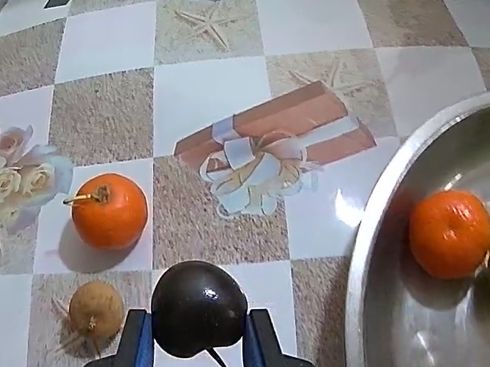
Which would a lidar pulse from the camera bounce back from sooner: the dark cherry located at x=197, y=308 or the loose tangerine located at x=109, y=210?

the dark cherry

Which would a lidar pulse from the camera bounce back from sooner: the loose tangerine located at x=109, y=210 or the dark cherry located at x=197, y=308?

the dark cherry

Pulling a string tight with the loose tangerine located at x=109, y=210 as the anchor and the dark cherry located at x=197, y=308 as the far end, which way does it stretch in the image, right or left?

right

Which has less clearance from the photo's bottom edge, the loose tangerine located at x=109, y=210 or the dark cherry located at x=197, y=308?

the dark cherry

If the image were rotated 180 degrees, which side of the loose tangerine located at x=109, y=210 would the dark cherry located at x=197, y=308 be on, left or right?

left

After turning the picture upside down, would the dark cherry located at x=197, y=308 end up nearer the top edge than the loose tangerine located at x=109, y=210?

yes

